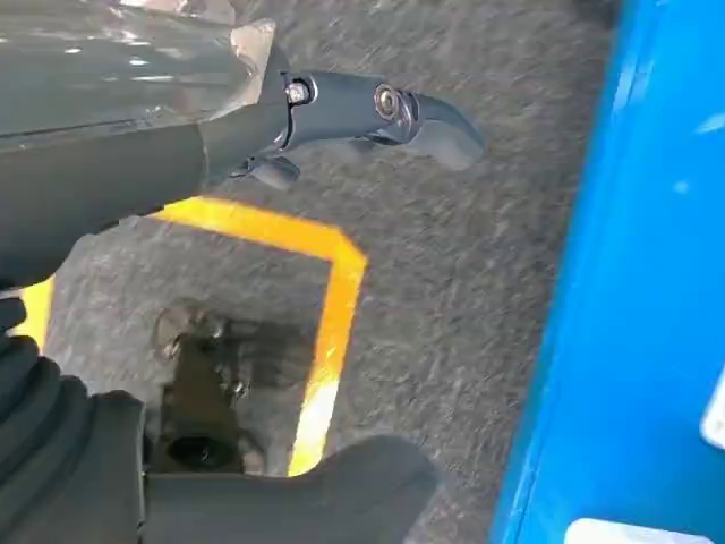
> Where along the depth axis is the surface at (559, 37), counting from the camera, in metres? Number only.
0.545
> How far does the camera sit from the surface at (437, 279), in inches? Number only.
22.8
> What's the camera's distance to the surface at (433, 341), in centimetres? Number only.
58.9
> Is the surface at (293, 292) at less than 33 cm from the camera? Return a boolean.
False
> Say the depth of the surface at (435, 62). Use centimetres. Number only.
55.0
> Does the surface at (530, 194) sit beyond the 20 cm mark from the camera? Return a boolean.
True
